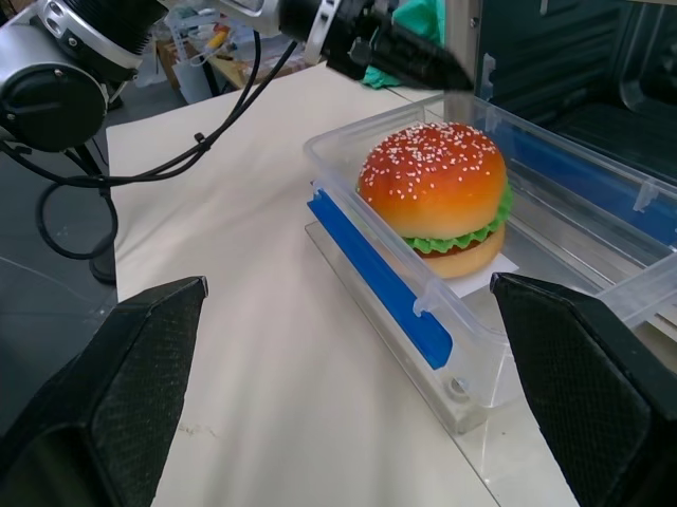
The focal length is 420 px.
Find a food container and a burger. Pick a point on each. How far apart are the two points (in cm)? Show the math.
Food container: pixel (590, 227), depth ≈ 27.5 cm
Burger: pixel (434, 180), depth ≈ 23.2 cm
Difference in the image plane ≈ 11.8 cm
Depth difference = 27.5 - 23.2 = 4.3 cm
Distance = sqrt(difference in the image plane^2 + depth difference^2) = sqrt(11.8^2 + 4.3^2) = 12.6 cm
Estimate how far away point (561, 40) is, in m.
0.33
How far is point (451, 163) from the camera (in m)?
0.23
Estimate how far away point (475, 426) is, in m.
0.22
